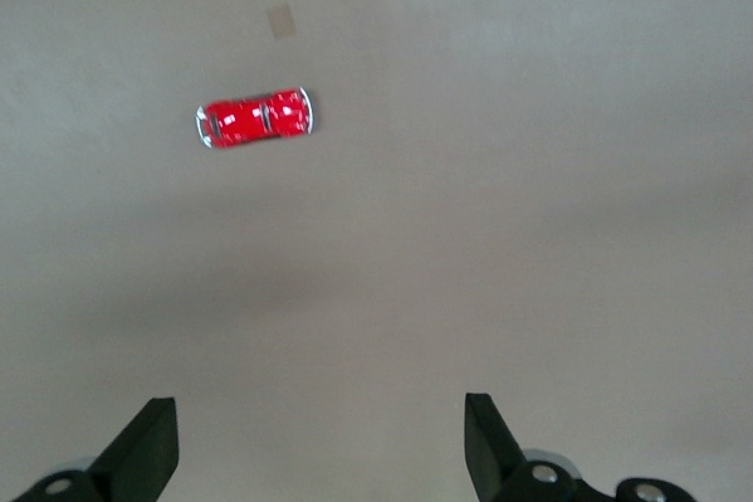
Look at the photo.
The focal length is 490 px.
If the hand keeps moving straight where it points, how far until the fingertips are level with the red beetle toy?
33.3 cm
Would the jaws have to travel up or down in the wrist-cam image to be aimed directly at the red beetle toy?
up
does the tool need to go right to center on the red beetle toy
nope
